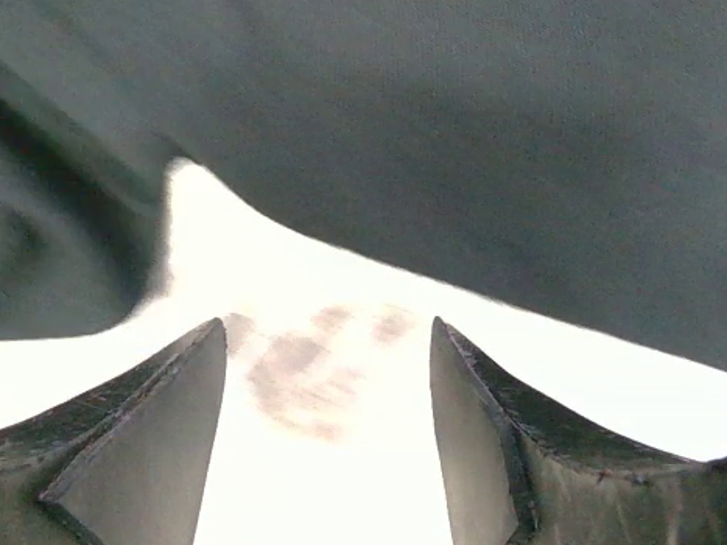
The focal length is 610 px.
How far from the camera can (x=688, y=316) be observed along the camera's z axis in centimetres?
16.6

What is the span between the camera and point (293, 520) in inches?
7.07

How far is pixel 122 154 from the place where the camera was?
13.4 centimetres

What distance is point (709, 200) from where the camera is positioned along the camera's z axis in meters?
0.153

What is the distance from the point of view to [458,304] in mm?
159

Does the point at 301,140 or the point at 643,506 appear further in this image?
the point at 301,140

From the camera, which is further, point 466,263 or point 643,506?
point 466,263

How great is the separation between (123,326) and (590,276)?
0.389 ft

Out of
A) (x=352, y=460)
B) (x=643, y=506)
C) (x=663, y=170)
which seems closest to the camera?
(x=643, y=506)

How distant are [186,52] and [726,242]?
14.0cm

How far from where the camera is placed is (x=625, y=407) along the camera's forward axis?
0.579ft

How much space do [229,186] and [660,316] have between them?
11.7 cm

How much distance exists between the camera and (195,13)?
12.5cm

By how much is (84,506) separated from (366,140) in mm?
94

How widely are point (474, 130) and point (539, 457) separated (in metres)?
0.087

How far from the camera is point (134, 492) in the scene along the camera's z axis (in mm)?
89

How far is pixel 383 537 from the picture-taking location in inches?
7.30

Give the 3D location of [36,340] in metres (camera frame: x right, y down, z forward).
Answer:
(-0.081, 0.017, 0.149)

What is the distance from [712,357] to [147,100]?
0.161 m

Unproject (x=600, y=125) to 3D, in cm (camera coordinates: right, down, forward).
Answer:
(5.5, -3.4, 14.3)

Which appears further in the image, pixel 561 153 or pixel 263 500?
pixel 263 500

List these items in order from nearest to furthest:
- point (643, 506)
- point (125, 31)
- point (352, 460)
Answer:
point (643, 506)
point (125, 31)
point (352, 460)

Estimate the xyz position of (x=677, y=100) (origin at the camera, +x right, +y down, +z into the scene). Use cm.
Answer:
(7.3, -4.0, 14.3)
